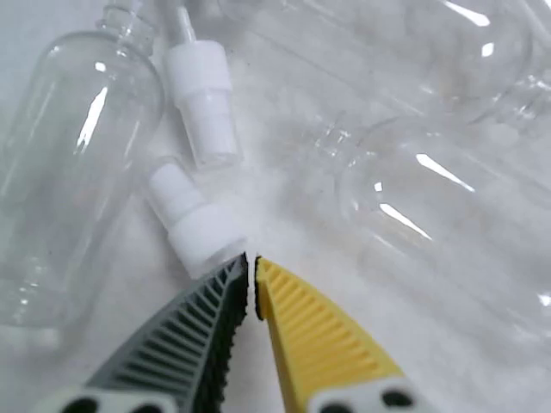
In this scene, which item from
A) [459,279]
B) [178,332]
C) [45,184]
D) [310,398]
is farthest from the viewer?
[45,184]

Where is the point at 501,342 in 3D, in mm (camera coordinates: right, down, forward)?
(76, 46, 132)

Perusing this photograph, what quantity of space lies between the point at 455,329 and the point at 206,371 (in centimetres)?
9.2

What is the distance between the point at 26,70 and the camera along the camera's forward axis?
190 mm

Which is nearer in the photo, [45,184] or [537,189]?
[537,189]

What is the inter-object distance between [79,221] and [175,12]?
0.103m

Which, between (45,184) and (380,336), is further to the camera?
(45,184)

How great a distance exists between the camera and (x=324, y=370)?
0.087 metres

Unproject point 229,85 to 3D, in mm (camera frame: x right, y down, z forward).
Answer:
(-19, -48, 153)

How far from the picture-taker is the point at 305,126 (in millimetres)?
157

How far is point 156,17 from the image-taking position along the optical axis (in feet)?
0.586

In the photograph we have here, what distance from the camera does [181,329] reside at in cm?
9.6

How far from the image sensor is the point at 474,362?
0.433 ft

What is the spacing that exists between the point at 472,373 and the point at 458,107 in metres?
0.096

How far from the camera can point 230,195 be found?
6.21 inches

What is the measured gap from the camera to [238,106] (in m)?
0.164

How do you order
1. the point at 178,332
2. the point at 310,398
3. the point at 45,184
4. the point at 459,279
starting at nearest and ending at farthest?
1. the point at 310,398
2. the point at 178,332
3. the point at 459,279
4. the point at 45,184

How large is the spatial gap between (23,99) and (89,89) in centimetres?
3.6

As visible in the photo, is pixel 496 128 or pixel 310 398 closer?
pixel 310 398

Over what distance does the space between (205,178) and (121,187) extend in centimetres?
3.7

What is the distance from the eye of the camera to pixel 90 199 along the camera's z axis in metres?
0.169

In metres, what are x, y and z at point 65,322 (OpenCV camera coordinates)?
(-0.086, 0.047, 0.159)

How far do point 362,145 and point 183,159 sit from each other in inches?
2.91
